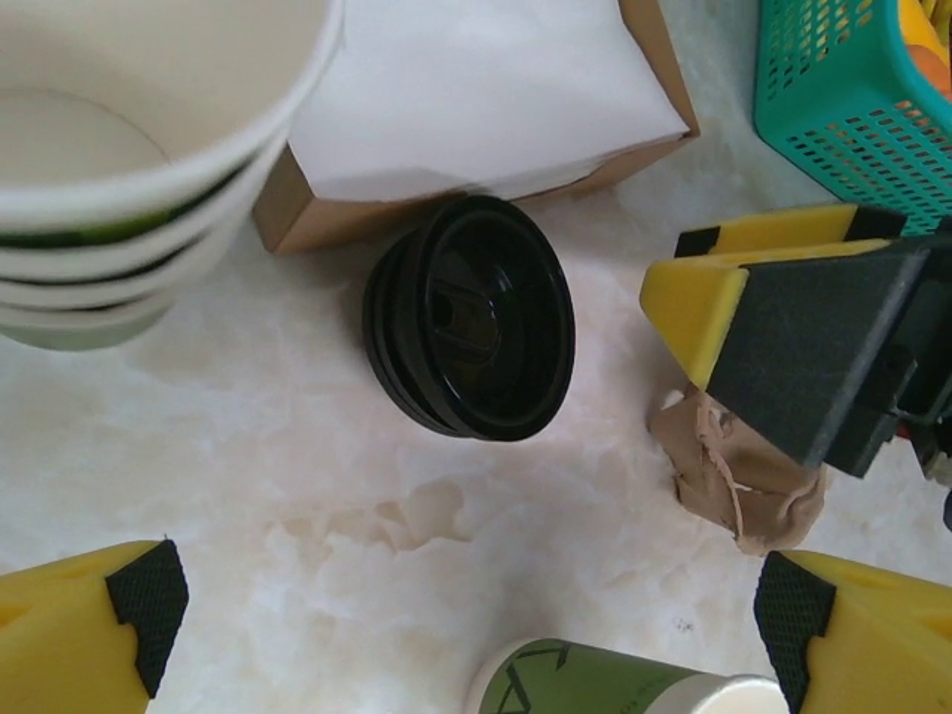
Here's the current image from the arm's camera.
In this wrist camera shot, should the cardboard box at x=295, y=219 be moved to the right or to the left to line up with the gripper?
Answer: right
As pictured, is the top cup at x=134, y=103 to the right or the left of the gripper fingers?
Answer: left
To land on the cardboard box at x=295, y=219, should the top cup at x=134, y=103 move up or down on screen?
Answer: down
